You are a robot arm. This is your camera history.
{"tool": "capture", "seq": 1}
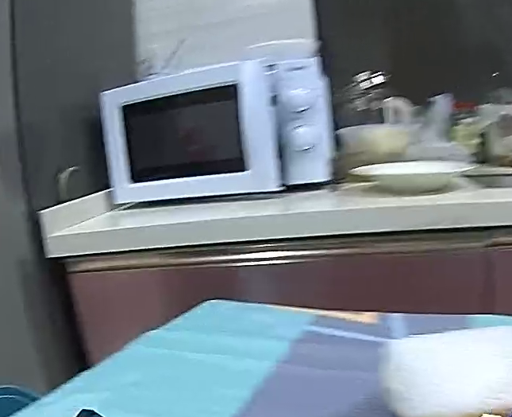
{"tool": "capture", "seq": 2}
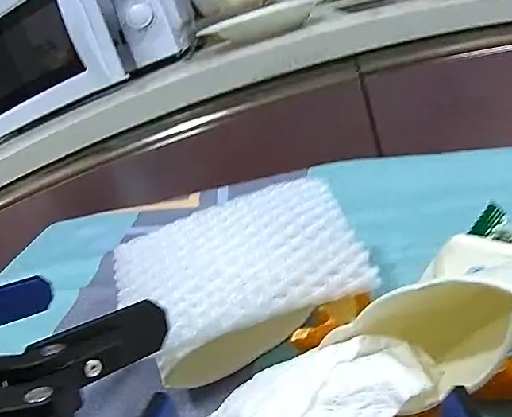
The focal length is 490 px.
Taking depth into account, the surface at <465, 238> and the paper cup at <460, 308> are 61mm apart.
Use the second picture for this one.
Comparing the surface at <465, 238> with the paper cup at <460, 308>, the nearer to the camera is the paper cup at <460, 308>.
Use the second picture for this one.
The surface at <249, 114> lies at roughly 626mm from the camera.
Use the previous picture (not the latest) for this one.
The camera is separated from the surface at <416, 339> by 307mm.
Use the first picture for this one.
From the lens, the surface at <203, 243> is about 767mm away.
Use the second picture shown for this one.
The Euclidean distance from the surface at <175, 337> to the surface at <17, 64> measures 777mm.
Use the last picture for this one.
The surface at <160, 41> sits 795mm from the camera.
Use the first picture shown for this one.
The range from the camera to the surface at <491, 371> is 272mm.
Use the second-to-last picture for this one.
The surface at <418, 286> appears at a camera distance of 706mm.
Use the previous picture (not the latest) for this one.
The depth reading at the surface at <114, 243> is 797mm.
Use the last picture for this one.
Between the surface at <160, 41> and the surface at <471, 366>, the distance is 786mm.
